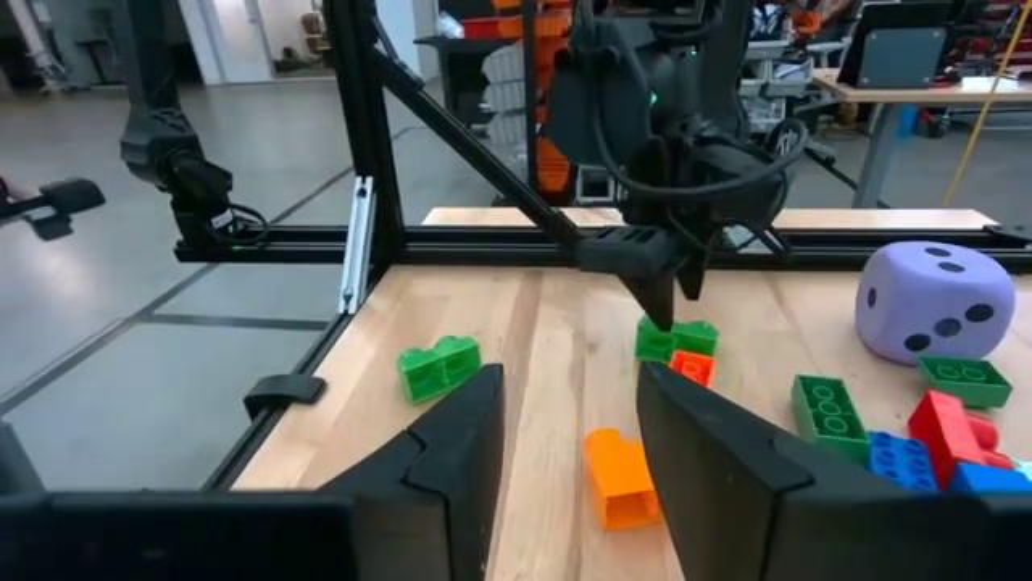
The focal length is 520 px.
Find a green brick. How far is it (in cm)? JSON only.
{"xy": [829, 425], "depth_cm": 34.1}
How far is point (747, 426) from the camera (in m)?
0.073
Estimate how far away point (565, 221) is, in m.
0.576
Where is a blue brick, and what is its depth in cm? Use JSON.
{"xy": [900, 462], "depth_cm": 31.1}
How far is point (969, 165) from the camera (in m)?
3.250
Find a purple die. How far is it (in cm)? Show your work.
Location: (937, 289)
Edge pixels: (935, 242), (935, 355)
Apparent size = 355 − 242 = 113 px
Real size ≈ 9.2 cm
Depth = focal length × real size / apparent size = 520 × 9.2 / 113 = 42.3 cm
